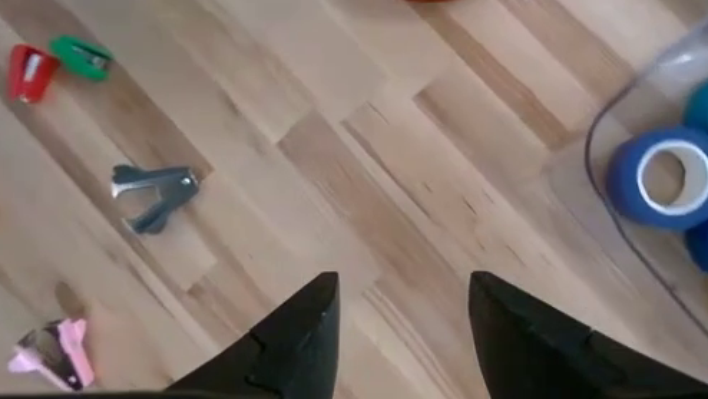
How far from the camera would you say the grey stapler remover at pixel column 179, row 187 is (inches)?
Approx. 12.9 inches.
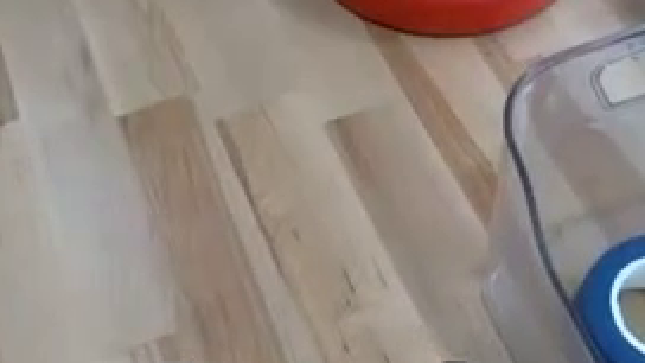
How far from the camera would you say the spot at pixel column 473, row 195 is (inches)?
Approx. 13.8 inches.
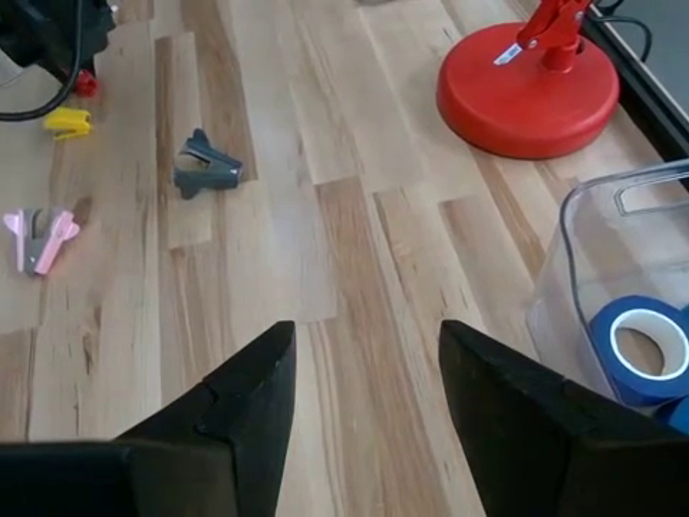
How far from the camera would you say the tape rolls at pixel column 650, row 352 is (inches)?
Approx. 11.7 inches.
